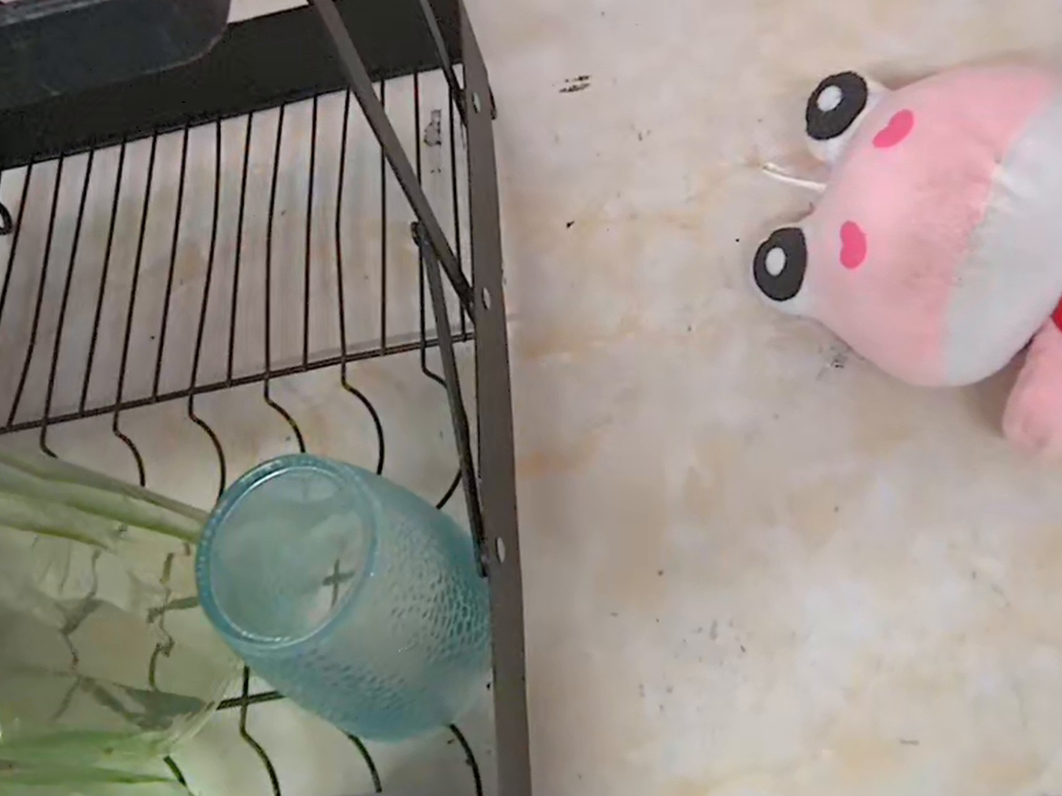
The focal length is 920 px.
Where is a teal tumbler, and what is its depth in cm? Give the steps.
Pixel: (337, 574)
Endpoints: (292, 697), (408, 492)
Span in pixels = sqrt((408 - 292)**2 + (697 - 492)**2) = 236 px
Real span ~ 6.6 cm
Distance = focal length * real span / span in pixels = 920 * 6.6 / 236 = 25.7 cm
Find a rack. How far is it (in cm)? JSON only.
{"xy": [137, 271], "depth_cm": 45.3}
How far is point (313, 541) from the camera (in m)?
0.26
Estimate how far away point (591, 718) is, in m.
0.34
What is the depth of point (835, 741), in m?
0.32
